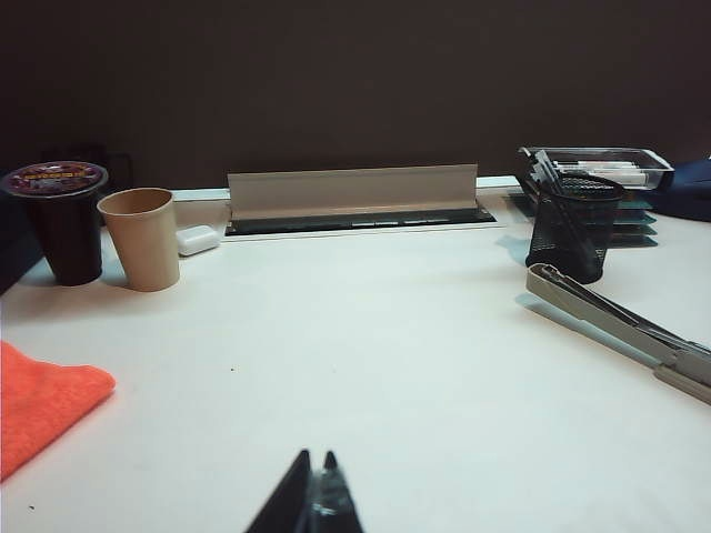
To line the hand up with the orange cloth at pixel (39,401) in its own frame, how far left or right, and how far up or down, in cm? The gripper should go 22.7 centimetres left and 18.1 centimetres down.
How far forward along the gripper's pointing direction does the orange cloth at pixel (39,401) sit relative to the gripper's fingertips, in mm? Around 205 millimetres to go.
